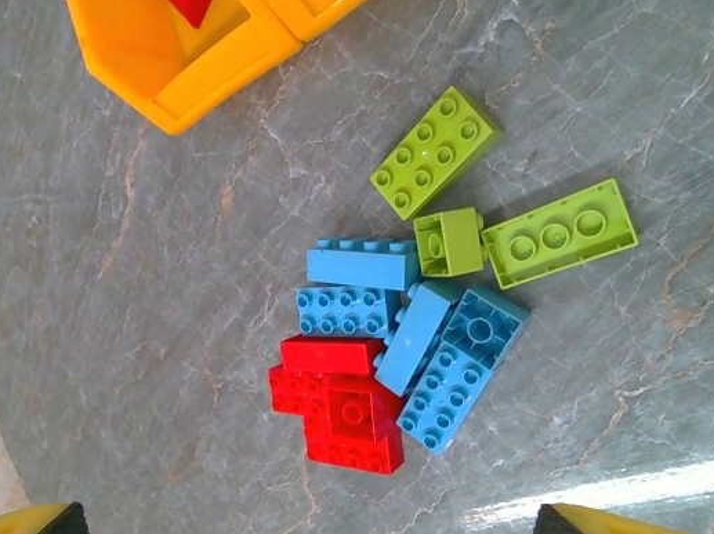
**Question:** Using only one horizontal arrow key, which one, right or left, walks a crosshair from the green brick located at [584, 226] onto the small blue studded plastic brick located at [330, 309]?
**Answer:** left

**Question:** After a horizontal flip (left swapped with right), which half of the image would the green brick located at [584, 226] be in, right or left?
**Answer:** left

